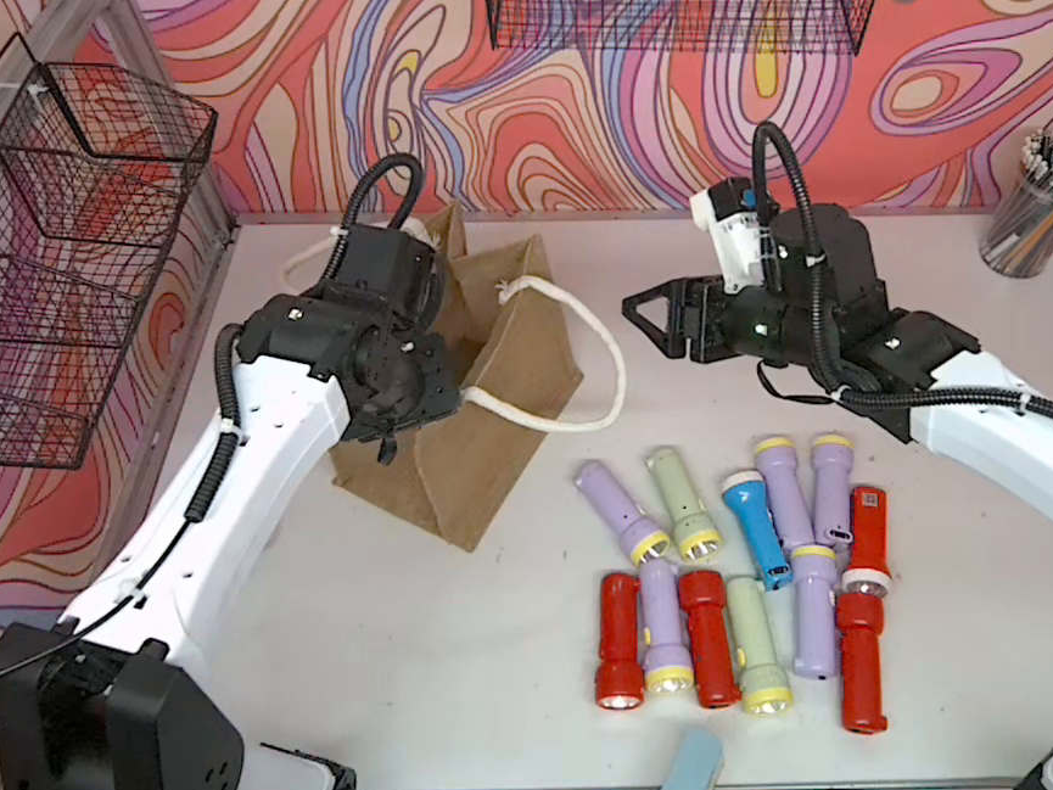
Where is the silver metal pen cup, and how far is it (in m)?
(1019, 240), 1.121 m
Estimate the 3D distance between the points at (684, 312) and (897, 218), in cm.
62.3
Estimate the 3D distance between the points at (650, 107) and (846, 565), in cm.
60.0
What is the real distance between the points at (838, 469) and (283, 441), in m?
0.631
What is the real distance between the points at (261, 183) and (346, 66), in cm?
24.0
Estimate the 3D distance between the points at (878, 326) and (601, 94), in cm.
59.5
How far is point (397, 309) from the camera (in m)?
0.639
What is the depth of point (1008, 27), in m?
1.045
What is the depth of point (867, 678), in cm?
82.1
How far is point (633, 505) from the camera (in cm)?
92.7
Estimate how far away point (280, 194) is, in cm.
123.5
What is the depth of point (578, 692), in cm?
83.7
